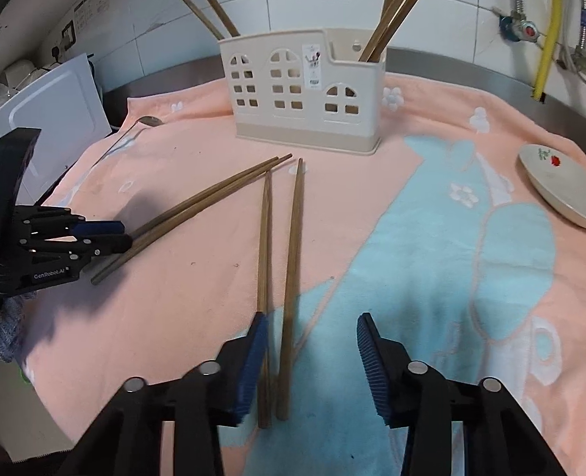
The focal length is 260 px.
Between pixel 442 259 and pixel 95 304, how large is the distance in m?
0.280

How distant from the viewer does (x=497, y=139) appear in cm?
28.8

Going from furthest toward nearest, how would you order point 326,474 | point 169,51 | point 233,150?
1. point 169,51
2. point 233,150
3. point 326,474

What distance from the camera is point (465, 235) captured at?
0.181m

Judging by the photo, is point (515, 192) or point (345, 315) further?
point (515, 192)

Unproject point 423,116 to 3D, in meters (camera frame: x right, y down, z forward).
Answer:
(0.196, -0.191, 0.336)

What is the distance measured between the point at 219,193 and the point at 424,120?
31.8 cm

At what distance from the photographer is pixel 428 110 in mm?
325

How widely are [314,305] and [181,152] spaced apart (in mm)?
294

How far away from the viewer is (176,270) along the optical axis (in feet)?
0.613

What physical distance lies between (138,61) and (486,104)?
69.8cm

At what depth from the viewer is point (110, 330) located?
0.153 m

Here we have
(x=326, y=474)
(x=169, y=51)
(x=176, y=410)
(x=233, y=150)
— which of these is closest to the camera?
(x=176, y=410)

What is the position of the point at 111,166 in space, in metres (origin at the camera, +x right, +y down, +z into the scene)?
(-0.298, -0.121, 0.339)

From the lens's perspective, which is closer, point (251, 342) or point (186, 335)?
point (251, 342)

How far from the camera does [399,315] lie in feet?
0.469

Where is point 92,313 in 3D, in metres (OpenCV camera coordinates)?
(-0.170, 0.059, 0.165)

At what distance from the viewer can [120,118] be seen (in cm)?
52.6

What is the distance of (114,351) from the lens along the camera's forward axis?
142 millimetres

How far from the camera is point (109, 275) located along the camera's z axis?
0.191 m

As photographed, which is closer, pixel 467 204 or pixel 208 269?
pixel 208 269

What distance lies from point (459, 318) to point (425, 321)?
0.025 m
